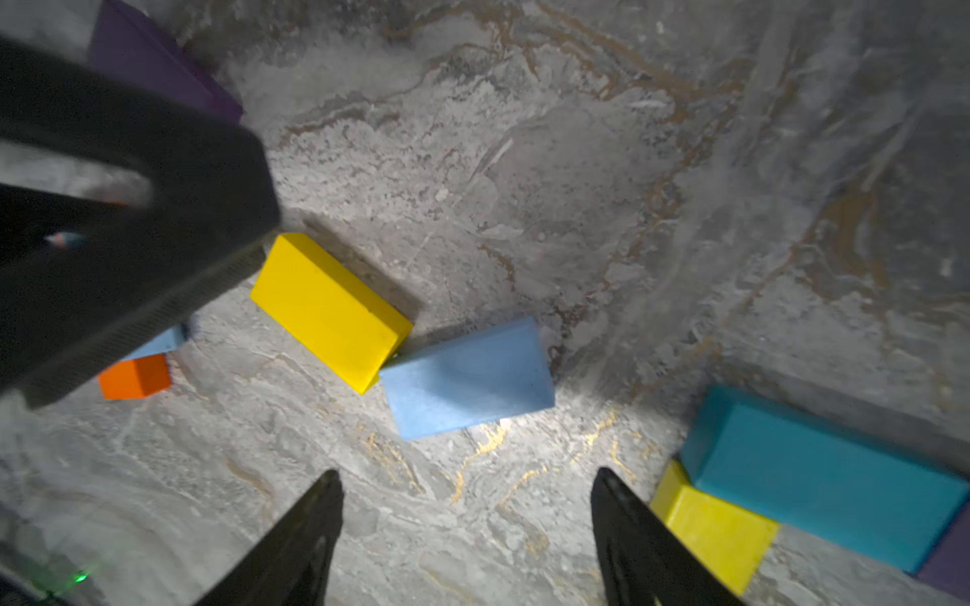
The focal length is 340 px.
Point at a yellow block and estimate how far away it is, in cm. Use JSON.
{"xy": [314, 297], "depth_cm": 12.9}
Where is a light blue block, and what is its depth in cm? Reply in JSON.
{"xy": [476, 380], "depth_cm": 11.7}
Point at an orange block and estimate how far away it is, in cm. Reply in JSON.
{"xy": [136, 377], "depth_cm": 16.2}
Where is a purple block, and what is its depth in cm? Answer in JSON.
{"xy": [133, 51], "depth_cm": 13.0}
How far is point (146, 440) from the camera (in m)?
0.188
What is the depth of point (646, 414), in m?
0.122
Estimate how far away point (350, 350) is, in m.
0.129
